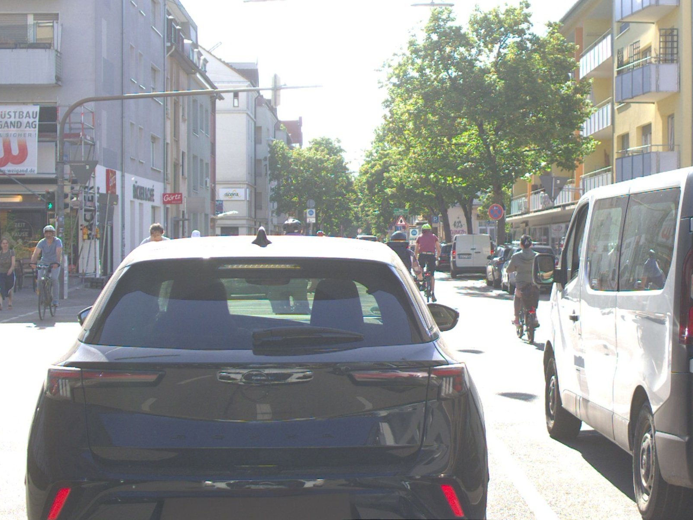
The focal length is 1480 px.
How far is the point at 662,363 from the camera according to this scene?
798cm

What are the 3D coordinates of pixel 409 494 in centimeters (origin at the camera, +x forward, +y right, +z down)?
(530, 22, 83)

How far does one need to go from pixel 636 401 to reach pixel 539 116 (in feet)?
156

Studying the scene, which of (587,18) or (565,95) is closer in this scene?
(565,95)

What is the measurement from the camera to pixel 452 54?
180 ft

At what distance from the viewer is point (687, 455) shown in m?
7.36

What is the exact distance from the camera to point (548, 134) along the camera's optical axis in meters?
54.0

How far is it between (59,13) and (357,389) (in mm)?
43345

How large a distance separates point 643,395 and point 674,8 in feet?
137

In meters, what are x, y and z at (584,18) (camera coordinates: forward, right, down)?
(69.11, 11.09, -11.20)

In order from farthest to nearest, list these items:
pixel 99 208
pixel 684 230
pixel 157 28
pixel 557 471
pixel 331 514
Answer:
pixel 157 28 > pixel 99 208 > pixel 557 471 > pixel 684 230 > pixel 331 514

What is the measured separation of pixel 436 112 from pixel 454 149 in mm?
5085

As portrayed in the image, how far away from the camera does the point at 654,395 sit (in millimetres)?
8314

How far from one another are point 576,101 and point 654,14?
8.14m

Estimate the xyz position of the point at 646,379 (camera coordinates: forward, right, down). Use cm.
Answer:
(847, 171, 68)

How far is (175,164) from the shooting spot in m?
62.6

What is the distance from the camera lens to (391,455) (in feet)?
17.8

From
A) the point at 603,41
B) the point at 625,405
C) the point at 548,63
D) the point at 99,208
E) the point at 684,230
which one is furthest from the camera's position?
the point at 603,41

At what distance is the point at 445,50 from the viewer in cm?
5505

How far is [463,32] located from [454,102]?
2638mm

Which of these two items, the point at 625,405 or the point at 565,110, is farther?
the point at 565,110

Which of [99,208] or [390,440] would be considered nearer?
[390,440]

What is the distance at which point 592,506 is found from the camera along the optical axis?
869cm
